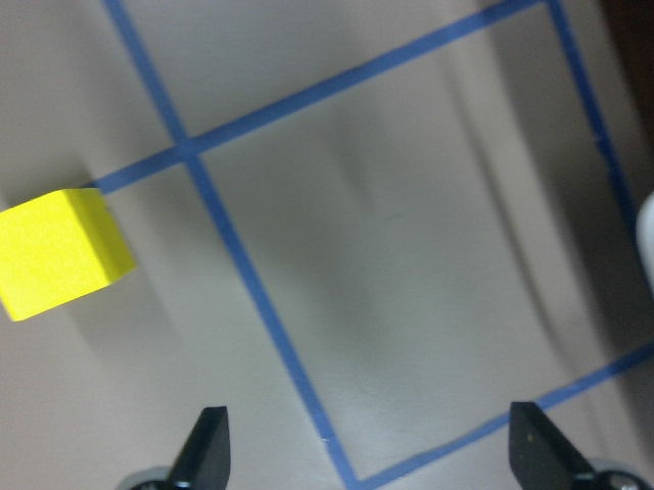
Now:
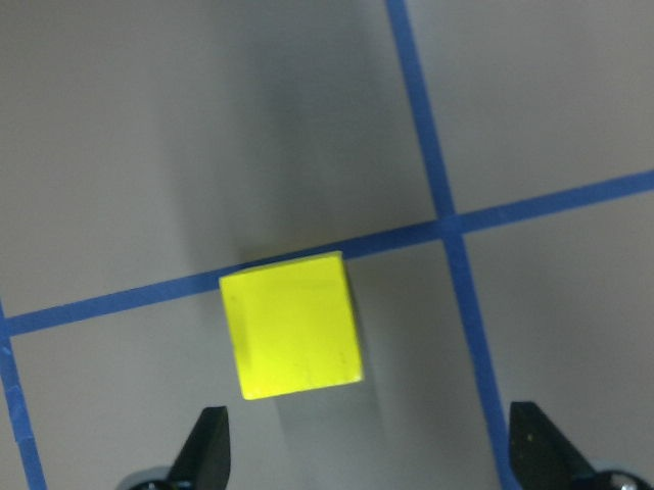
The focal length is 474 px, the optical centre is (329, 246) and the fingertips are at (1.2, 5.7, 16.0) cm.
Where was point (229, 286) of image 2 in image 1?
out of view
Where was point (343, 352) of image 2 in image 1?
[89, 267]
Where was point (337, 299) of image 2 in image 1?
[72, 225]
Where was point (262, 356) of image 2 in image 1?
[18, 284]
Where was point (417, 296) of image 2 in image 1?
[174, 213]
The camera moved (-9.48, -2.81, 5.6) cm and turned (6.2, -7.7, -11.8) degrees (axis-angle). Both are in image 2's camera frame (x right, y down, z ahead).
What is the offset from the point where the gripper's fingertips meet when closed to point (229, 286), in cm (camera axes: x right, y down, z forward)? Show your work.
Same point in image 1: out of view, so can't triangulate
Depth by eye ~ 19.0 cm
Right of the camera = (x - centre x) * depth / focal length = (229 - 329) * 19.0 / 474 = -4.0 cm
Down from the camera = (y - centre y) * depth / focal length = (286 - 246) * 19.0 / 474 = 1.6 cm
Offset = (right, down, depth) - fingertips = (-4.0, 1.6, 19.0) - (1.2, 5.7, 16.0) = (-5.2, -4.1, 3.0) cm
Is that point where the fingertips would close? no
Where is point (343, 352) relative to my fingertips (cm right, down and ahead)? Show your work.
Same point in image 1: (89, 267)
Lens distortion: small
With the camera's turn undone = (89, 267) rotated by (-6.2, 7.7, 11.8) degrees = (159, 275)
Disparity in x = 159 - 343 = -184 px
Pixels from centre = 159 - 329 = -170 px
Depth = (focal length * move right - pixels from centre * move ahead) / disparity = (474 * (-9.48) - (-170) * 5.6) / (-184) = (-4493.52 - (-952)) / (-184) = -3541.52 / (-184) = 19.2 cm
Right of the camera = (x - centre x) * depth / focal length = (343 - 329) * 19.2 / 474 = 0.6 cm
Down from the camera = (y - centre y) * depth / focal length = (352 - 246) * 19.2 / 474 = 4.3 cm
Offset = (right, down, depth) - fingertips = (0.6, 4.3, 19.2) - (1.2, 5.7, 16.0) = (-0.6, -1.4, 3.2) cm
Is that point where the fingertips would close? no
